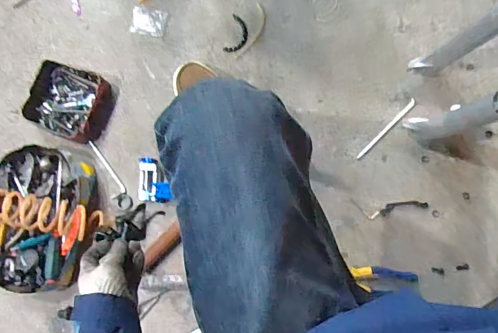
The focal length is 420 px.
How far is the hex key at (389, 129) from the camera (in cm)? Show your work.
Endpoints: (415, 100), (357, 160)
Real size ≈ 16.8 cm
Size in pixels = √((415 - 357)² + (160 - 100)²) = 83 px
Depth = focal length · real size / size in pixels = 420 · 16.8 / 83 = 85.0 cm
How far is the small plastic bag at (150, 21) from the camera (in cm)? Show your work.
Endpoints: (131, 19), (167, 26)
Real size ≈ 8.1 cm
Size in pixels = √((167 - 131)² + (26 - 19)²) = 37 px
Depth = focal length · real size / size in pixels = 420 · 8.1 / 37 = 91.9 cm
